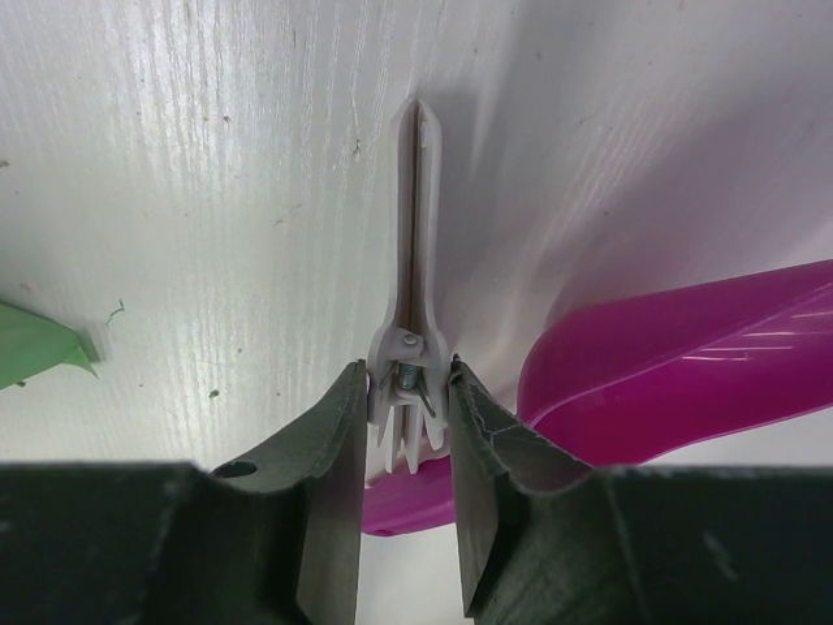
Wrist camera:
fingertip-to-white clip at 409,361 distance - 6mm
